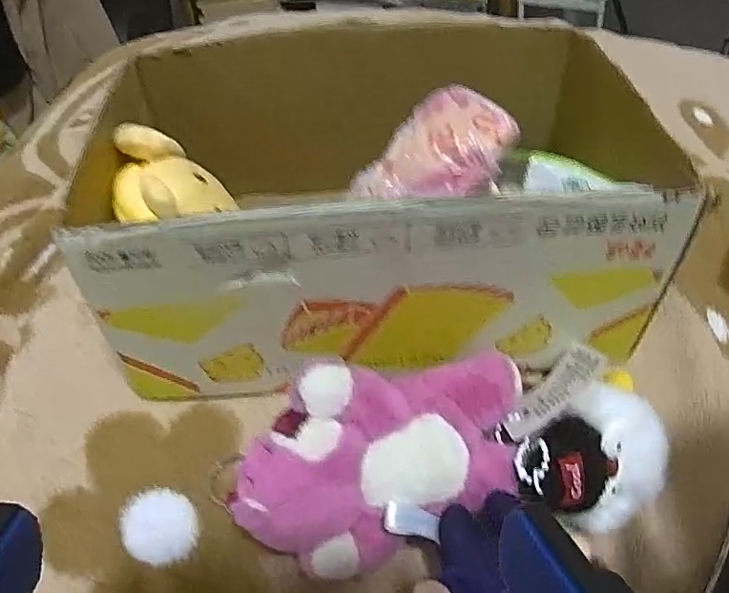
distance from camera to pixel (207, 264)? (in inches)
7.7 inches
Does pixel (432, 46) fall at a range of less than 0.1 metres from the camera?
no
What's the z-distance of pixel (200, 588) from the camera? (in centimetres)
19.7 centimetres
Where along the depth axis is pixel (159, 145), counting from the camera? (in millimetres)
247 millimetres
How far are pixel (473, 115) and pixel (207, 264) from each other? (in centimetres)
12.8 centimetres
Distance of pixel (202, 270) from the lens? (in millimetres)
197 millimetres
